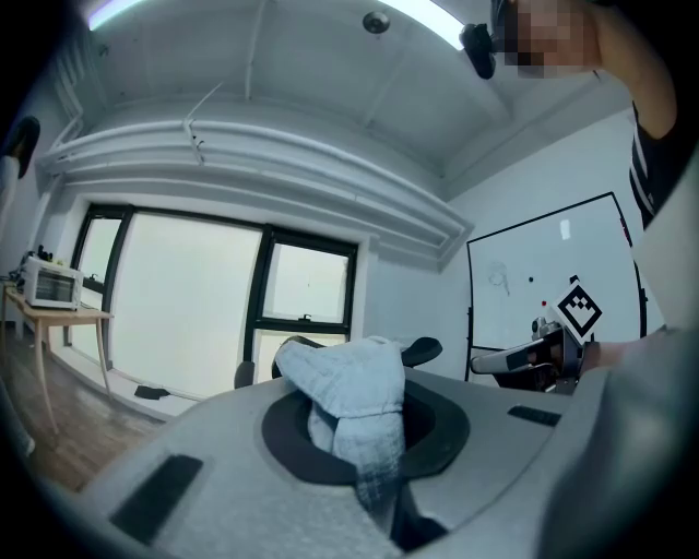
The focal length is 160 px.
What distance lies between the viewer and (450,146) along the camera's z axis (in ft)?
5.757

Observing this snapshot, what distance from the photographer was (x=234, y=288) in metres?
1.241

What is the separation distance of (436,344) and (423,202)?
1311 millimetres

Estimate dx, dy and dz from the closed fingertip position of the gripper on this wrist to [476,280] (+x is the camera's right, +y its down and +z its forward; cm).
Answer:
(98.0, -4.5, 105.9)

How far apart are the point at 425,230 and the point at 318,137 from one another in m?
1.542

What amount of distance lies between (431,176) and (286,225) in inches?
81.25

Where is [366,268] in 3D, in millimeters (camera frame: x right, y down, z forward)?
(100, -98, 1463)

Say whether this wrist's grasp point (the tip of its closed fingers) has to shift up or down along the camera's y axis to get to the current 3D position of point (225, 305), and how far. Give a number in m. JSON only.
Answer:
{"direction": "down", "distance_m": 0.171}

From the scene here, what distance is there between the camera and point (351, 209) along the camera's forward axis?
4.865ft

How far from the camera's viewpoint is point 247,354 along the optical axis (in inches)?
45.06

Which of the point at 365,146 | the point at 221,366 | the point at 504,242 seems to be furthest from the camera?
the point at 365,146

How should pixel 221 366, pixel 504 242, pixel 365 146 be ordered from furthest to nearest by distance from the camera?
pixel 365 146
pixel 221 366
pixel 504 242

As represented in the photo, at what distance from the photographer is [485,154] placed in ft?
4.543

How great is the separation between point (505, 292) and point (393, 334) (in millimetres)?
998

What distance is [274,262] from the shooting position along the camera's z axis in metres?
1.435

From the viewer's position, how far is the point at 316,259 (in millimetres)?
1599

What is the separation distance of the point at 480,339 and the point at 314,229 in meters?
1.685

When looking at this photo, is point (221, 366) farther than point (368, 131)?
No

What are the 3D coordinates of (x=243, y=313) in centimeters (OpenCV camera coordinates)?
(-96.3, 30.0, 124.2)

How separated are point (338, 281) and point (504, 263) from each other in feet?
4.770

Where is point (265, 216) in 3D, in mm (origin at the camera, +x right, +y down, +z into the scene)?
(-762, -533, 1259)

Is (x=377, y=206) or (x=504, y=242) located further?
(x=377, y=206)

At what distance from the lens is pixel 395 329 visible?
151.4cm

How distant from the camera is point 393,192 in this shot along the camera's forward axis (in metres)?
1.278

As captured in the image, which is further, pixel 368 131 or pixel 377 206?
pixel 368 131

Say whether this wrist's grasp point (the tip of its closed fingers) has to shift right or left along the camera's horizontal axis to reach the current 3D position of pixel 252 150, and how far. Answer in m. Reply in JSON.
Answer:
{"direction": "left", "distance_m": 0.692}

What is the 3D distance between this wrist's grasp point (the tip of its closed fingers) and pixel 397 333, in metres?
1.529
